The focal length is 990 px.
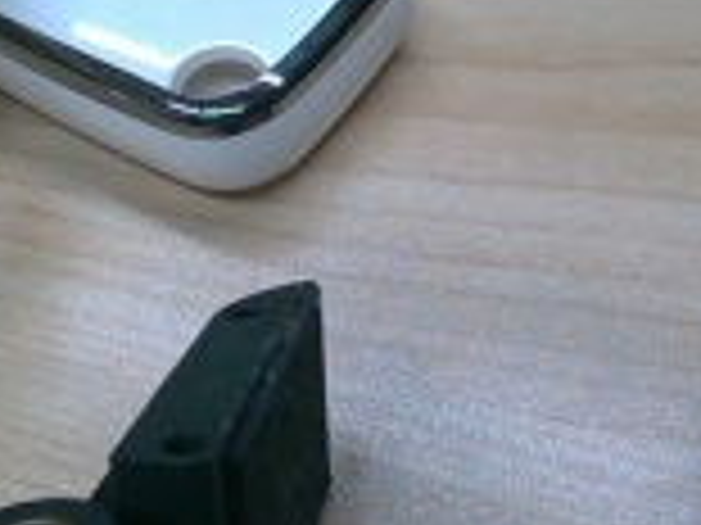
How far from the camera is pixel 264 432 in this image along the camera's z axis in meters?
0.075

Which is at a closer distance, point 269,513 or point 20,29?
point 269,513

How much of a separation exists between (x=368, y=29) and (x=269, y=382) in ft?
0.209

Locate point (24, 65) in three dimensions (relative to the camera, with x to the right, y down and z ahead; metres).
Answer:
(-0.040, -0.025, 0.133)

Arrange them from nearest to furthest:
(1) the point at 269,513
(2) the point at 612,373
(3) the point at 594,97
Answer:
1. (1) the point at 269,513
2. (2) the point at 612,373
3. (3) the point at 594,97

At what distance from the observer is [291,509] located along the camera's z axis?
0.271 feet

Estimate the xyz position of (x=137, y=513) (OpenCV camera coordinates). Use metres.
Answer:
(-0.014, 0.017, 0.070)

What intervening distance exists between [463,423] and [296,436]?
3.2 cm

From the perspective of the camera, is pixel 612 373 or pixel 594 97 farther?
pixel 594 97

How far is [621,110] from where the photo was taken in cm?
13.5

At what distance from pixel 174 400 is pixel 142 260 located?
2.17 inches

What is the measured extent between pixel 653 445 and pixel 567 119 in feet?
0.160

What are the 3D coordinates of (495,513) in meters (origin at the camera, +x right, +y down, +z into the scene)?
(0.016, 0.028, 0.106)

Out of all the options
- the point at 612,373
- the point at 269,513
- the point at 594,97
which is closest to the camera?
the point at 269,513

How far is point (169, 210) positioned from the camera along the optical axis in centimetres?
13.3

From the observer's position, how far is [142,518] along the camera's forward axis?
70 mm

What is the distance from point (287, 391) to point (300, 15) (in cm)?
6.2

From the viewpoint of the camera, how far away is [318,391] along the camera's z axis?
96mm

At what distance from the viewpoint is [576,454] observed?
10.9 centimetres

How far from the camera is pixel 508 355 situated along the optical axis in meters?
0.117

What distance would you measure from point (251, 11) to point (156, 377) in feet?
0.157

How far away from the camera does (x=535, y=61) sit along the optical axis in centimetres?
14.1

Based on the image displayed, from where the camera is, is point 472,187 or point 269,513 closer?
point 269,513
